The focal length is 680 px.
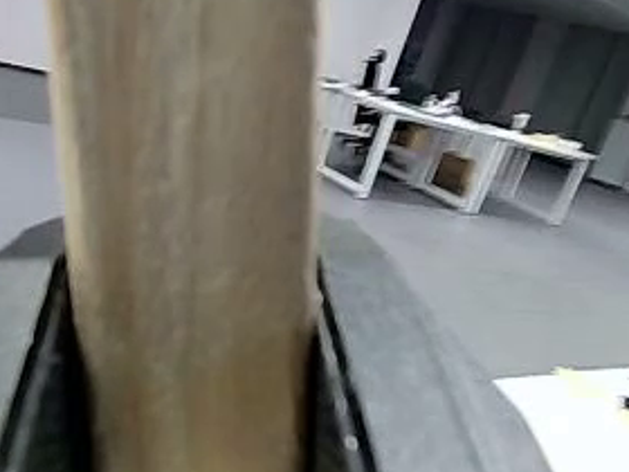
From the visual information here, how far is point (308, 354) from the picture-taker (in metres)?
0.069

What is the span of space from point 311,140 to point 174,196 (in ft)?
0.046

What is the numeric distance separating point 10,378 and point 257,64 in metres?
0.036

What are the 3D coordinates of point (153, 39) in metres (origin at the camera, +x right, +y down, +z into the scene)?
(-0.014, -0.017, 0.058)

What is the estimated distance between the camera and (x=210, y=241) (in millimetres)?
64

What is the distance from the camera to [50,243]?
73mm

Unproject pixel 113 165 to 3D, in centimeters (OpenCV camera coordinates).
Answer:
(-1.8, -0.7, 6.0)

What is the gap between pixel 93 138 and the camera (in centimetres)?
6.0

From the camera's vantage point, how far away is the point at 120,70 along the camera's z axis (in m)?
0.058

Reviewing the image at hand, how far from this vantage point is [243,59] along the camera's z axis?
0.197 feet

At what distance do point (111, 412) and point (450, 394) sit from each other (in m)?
0.034

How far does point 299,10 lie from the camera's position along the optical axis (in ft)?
0.199

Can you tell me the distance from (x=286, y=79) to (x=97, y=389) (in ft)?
0.119

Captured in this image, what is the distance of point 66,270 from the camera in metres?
0.071

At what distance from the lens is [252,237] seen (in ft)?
0.211

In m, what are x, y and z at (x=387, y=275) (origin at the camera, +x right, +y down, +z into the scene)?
(0.008, 0.004, 0.074)
